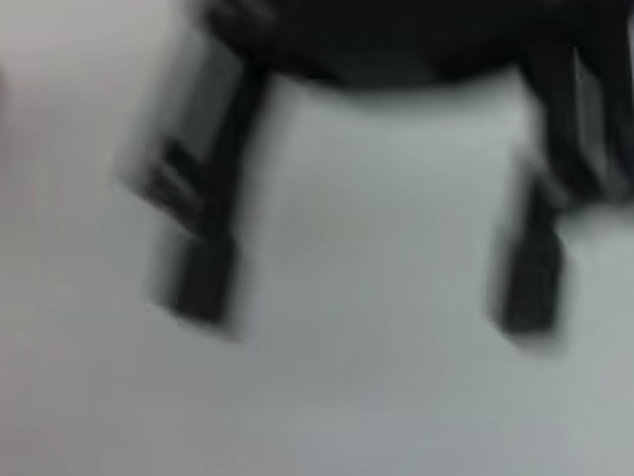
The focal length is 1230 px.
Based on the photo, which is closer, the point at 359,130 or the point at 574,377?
the point at 574,377

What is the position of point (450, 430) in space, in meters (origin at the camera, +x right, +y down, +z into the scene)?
(0.042, 0.060, 0.382)

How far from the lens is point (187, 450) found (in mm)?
383

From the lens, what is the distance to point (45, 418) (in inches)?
15.51

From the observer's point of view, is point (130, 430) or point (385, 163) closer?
point (130, 430)

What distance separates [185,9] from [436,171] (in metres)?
0.13

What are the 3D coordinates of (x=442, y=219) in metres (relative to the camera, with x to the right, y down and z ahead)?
(0.044, -0.006, 0.435)

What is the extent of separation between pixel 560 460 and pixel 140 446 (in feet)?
0.43

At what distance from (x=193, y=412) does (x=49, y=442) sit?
0.149ft

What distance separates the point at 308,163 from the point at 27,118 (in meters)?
0.11

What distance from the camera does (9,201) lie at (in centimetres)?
45.3

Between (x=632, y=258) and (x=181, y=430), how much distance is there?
164 millimetres

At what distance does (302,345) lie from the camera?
15.94 inches

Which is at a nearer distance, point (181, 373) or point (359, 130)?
point (181, 373)

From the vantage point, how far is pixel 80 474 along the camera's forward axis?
38.0cm

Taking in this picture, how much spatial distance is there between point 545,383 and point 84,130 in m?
0.20

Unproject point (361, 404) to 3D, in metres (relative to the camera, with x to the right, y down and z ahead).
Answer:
(0.014, 0.053, 0.389)

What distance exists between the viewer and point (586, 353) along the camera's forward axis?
397 mm

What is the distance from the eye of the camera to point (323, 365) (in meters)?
0.40

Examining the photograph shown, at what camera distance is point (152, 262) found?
43.1 centimetres

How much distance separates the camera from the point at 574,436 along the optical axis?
37.8 centimetres
